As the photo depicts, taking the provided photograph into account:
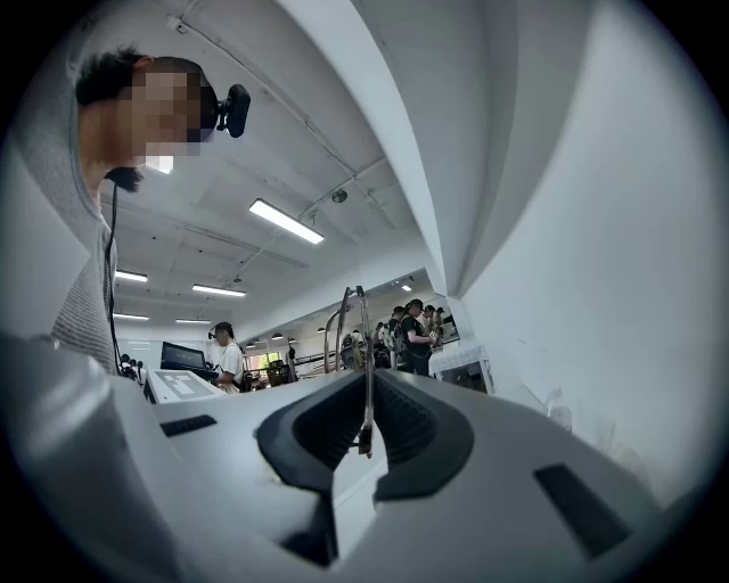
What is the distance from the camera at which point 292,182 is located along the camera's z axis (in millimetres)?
1806

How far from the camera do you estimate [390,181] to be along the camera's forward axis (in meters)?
2.21

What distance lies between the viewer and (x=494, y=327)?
0.99 m

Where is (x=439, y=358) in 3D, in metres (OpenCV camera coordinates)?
(0.789, 0.868, 1.879)

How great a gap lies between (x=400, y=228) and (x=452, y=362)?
2.67 meters

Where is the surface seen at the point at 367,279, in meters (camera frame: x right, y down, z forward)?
(-0.108, -0.117, 3.393)

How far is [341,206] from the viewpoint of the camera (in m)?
2.50

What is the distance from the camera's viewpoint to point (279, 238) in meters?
2.77

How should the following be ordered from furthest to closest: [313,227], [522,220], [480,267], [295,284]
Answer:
[295,284], [313,227], [480,267], [522,220]

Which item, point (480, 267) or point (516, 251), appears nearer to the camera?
point (516, 251)

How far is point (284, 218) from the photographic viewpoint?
1925 mm

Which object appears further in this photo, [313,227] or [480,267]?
[313,227]

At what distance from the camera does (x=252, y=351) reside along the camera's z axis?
4.25 metres

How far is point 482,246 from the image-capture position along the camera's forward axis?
0.66 m

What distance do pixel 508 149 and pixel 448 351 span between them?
2.30 metres

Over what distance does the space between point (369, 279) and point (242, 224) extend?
2.40m

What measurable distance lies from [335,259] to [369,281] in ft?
3.15

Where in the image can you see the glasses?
(368, 376)
